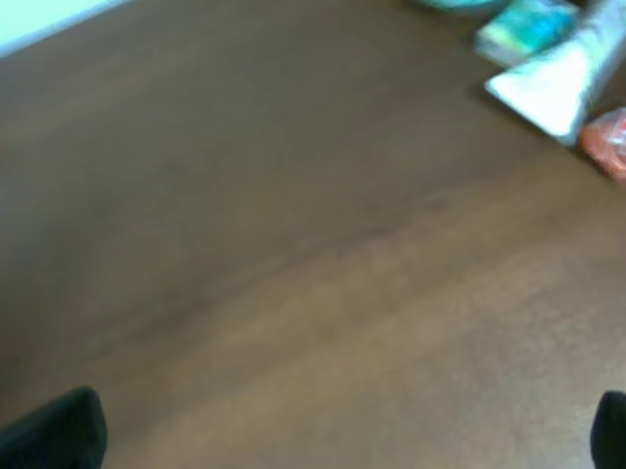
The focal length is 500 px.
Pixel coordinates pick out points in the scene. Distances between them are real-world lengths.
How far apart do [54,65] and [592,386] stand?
616 millimetres

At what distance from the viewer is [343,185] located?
436mm

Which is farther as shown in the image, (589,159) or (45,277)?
(45,277)

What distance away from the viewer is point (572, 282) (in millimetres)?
361

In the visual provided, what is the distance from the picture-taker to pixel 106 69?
22.00 inches

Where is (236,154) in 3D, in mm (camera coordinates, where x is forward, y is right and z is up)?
(474, -71, 75)

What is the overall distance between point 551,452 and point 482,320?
3.82 inches

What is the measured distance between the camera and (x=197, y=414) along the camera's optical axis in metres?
0.37

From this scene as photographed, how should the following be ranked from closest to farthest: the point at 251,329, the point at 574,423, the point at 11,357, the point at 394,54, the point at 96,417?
1. the point at 96,417
2. the point at 574,423
3. the point at 251,329
4. the point at 11,357
5. the point at 394,54

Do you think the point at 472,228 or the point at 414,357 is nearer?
the point at 414,357

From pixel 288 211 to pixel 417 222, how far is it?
11.1cm

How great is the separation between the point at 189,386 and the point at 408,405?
0.16 metres

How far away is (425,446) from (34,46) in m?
0.60

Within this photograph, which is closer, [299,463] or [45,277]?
[299,463]

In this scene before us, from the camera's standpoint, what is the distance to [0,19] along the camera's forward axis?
1.878ft

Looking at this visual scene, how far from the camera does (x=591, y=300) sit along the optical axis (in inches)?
13.90

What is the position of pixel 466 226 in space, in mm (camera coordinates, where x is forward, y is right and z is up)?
(397, 125, 6)

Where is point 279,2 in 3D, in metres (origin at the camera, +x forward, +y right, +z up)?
(0.559, -0.037, 0.259)

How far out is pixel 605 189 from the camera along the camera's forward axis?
15.30 inches

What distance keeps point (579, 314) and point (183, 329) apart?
0.30 m

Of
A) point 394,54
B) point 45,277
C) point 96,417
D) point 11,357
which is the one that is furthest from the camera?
point 394,54

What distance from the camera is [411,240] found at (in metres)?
0.40

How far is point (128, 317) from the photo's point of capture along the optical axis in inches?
16.44
